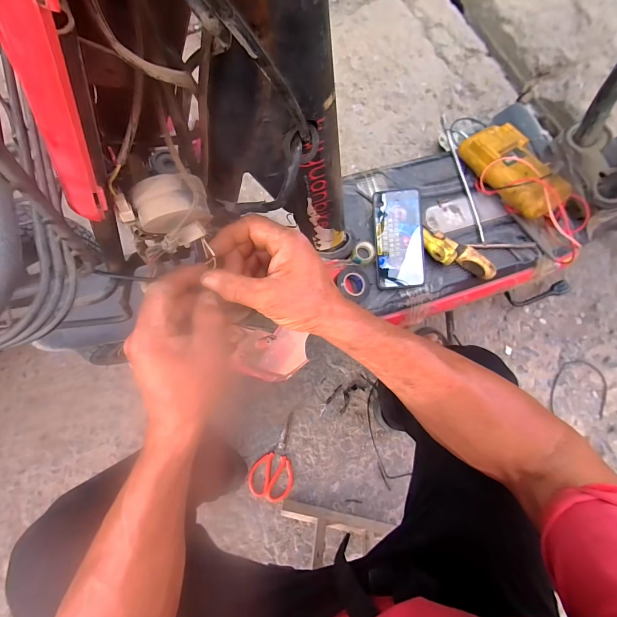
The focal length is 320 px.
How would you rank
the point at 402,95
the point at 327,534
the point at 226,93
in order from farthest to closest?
the point at 402,95, the point at 327,534, the point at 226,93

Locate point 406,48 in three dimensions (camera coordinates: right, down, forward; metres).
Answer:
(0.356, -0.934, 1.140)

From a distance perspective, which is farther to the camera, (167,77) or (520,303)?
(520,303)

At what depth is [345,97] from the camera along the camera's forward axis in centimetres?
110.7

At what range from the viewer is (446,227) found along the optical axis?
0.56 meters

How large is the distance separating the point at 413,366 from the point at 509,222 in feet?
1.45

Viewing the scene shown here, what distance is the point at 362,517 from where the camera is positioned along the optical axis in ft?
2.50

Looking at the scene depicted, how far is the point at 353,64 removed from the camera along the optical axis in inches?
45.14

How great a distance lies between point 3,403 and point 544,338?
4.786ft

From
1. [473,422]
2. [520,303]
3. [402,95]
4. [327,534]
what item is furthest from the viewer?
[402,95]

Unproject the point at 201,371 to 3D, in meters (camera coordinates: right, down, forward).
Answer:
(-0.086, 0.052, 0.263)

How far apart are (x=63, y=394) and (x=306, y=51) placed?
96.9 centimetres

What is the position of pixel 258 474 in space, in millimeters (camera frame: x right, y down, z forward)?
(-120, 405, 790)

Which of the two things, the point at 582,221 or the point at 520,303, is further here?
the point at 520,303

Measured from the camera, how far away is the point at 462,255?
20.63 inches

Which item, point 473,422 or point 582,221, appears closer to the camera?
point 473,422

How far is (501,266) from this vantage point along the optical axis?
568 millimetres

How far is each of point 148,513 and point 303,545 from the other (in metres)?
0.64

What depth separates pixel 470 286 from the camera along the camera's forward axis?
21.95 inches

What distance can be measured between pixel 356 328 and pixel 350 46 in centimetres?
132.9

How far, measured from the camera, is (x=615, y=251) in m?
1.03

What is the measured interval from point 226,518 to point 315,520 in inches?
8.66

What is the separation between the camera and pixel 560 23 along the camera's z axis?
120.3 centimetres
